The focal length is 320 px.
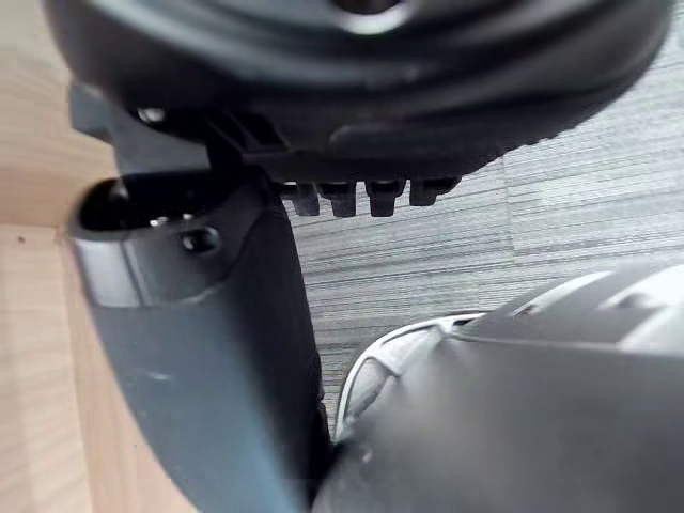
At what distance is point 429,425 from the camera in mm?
78

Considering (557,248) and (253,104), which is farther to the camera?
(557,248)

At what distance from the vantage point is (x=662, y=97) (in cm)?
48.2

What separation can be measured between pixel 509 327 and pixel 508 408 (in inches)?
1.10

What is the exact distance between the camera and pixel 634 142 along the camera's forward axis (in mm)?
493

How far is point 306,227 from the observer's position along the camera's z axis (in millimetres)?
661

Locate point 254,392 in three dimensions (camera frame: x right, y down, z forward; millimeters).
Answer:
(-16, 23, 57)

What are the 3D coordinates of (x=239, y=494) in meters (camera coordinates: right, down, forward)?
(-0.022, 0.047, 0.064)

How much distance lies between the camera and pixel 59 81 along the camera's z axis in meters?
0.311

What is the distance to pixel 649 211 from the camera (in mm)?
488

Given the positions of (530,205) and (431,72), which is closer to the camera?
(431,72)

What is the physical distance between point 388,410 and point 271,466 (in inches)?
1.36

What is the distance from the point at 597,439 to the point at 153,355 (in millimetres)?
81

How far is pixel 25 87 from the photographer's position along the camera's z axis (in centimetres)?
30.3

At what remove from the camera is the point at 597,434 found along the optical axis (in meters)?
0.061

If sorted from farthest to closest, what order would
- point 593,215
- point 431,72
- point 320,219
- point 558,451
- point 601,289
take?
point 320,219, point 593,215, point 601,289, point 558,451, point 431,72

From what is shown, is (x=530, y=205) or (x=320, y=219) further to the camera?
(x=320, y=219)

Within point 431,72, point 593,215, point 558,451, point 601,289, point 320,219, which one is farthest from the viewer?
point 320,219

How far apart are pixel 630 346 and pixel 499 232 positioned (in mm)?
525

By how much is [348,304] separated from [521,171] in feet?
1.254

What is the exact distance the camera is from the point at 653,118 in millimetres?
485

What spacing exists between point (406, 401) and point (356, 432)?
0.051 feet

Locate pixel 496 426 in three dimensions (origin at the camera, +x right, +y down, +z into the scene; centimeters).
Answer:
(3.3, 3.7, 7.2)
